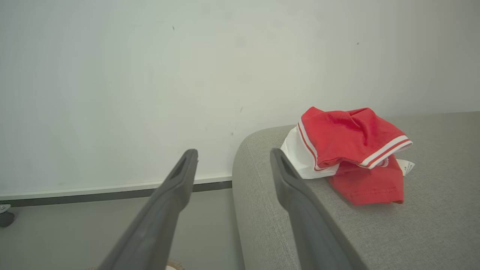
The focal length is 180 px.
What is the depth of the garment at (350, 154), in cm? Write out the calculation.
True span ≈ 12.9 cm
Opposite edges: (334, 187), (373, 112)
Apparent span = √((373 − 334)² + (187 − 112)²) = 85 px
Depth = focal length × true span / apparent span = 180 × 12.9 / 85 = 27.3 cm
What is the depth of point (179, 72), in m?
0.543
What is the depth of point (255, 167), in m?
0.388
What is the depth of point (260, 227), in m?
0.296
